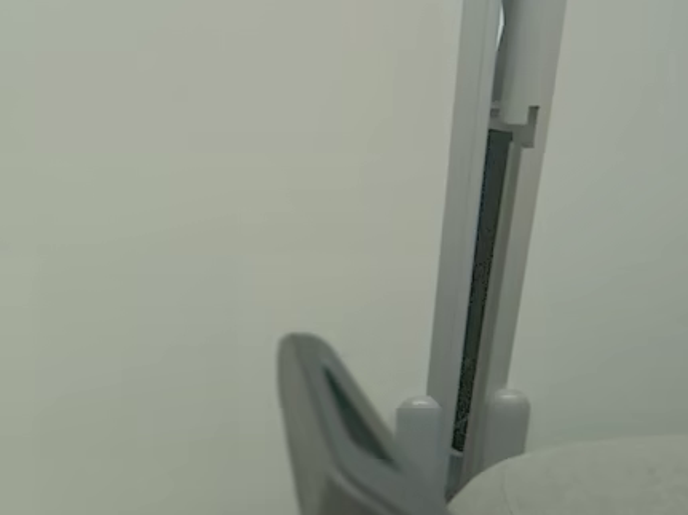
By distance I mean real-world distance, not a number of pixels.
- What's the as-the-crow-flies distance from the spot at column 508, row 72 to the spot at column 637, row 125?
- I get 11.8 cm.
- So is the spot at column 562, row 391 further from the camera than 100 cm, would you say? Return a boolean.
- false
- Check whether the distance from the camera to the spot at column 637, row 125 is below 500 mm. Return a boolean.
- false
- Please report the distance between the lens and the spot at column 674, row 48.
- Roughly 70.9 cm.
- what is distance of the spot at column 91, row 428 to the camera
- That's 70.3 cm.
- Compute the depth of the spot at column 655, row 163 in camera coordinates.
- The spot at column 655, row 163 sits about 73.8 cm away.
